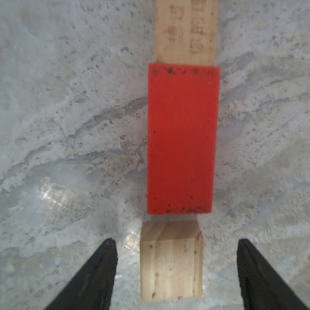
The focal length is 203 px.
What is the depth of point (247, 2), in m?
0.092
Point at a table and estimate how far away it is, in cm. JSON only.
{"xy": [18, 88], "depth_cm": 8.8}
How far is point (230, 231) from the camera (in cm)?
10.9
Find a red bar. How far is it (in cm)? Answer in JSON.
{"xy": [181, 138], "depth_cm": 8.4}
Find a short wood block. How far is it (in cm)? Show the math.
Position in the image: (172, 263)
Endpoints: (140, 261), (202, 260)
Span in pixels = sqrt((202 - 140)^2 + (261 - 260)^2) = 62 px
Real span: about 2.9 cm
Depth = focal length * real span / span in pixels = 203 * 2.9 / 62 = 9.5 cm
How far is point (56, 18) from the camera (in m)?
0.086
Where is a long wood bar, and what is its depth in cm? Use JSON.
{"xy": [187, 3], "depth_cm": 7.6}
